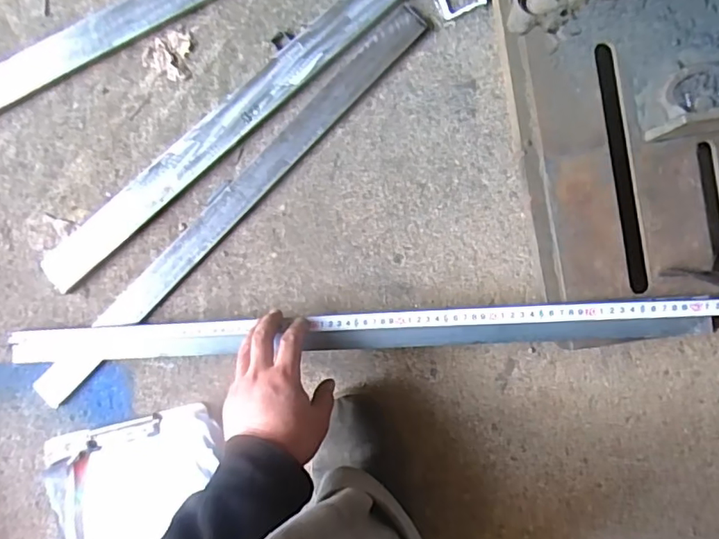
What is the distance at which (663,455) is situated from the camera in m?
0.599

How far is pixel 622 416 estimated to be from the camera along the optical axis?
1.978 feet

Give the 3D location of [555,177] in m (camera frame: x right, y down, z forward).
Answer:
(0.205, -0.096, 0.560)

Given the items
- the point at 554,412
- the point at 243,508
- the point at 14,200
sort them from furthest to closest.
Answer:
the point at 14,200, the point at 554,412, the point at 243,508

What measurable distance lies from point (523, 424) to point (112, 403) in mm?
500

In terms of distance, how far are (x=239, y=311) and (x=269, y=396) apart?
0.557ft

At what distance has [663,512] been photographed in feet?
1.955

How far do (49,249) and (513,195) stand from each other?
0.571 metres

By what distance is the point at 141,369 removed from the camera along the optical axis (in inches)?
26.19

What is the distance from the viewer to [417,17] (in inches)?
24.92

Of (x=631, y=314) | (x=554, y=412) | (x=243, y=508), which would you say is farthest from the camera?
(x=554, y=412)

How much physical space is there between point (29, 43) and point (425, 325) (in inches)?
23.52

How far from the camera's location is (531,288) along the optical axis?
24.35 inches

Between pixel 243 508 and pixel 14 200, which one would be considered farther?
pixel 14 200

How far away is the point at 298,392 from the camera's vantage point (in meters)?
0.527

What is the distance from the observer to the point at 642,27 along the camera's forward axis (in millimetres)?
549

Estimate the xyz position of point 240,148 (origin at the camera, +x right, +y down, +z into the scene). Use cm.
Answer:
(-14.4, -14.7, 65.8)

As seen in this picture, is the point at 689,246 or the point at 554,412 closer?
the point at 689,246

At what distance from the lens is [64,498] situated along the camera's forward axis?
65.8 centimetres

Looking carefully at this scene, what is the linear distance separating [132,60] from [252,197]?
230 mm

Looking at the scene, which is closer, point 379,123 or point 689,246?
point 689,246

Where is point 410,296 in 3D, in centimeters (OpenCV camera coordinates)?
(6.1, 3.2, 63.5)

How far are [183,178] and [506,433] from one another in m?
0.485
